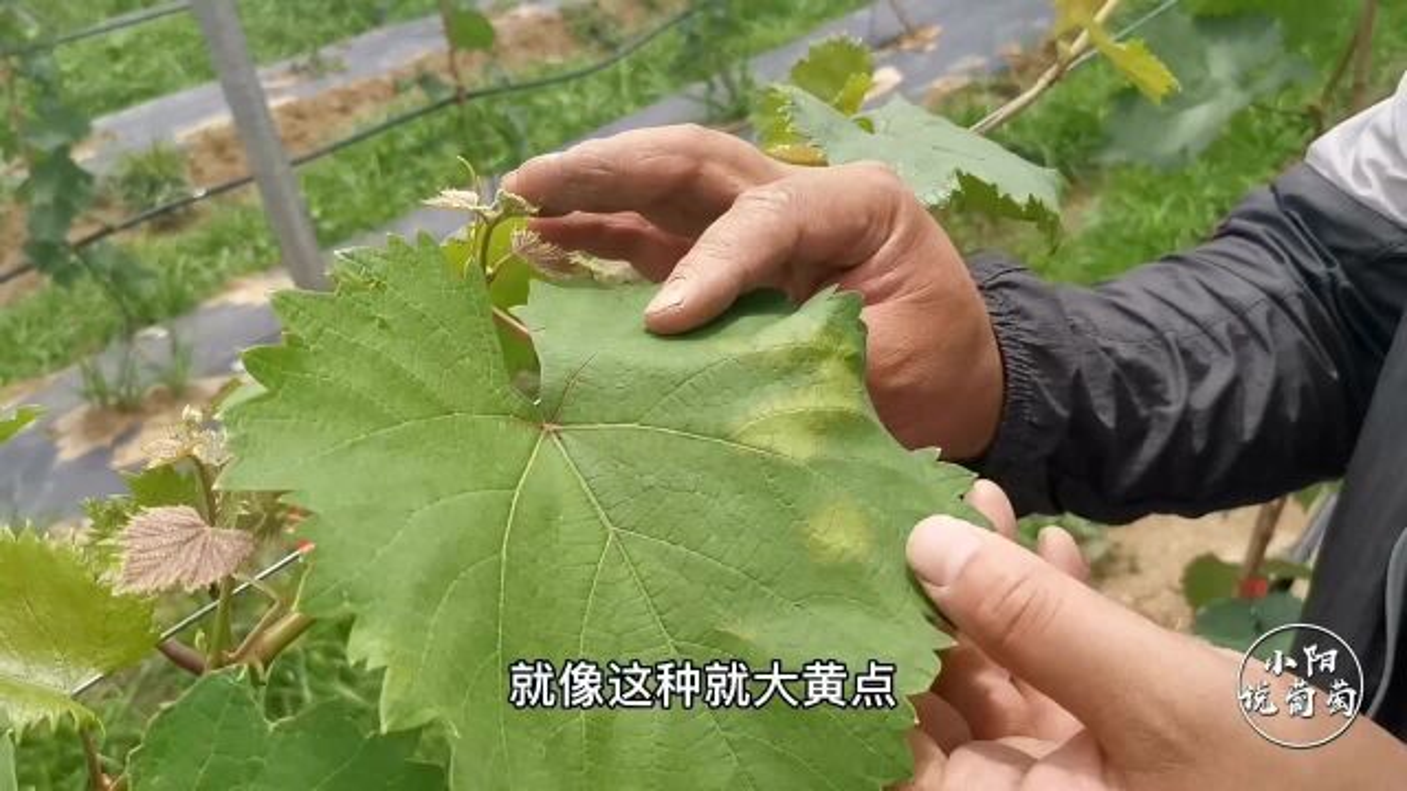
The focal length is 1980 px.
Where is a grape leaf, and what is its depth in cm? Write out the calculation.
Pixel: (935, 159)
Edge pixels: (792, 108), (1058, 203)
Size in the image = sqrt((1058 - 792)^2 + (203 - 108)^2) = 282 px
Actual size: about 11.0 cm
Distance from the camera = focal length * actual size / size in the image = 1980 * 11.0 / 282 = 77.2 cm
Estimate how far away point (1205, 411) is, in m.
0.854
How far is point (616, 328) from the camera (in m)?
0.605
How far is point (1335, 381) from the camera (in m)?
0.861
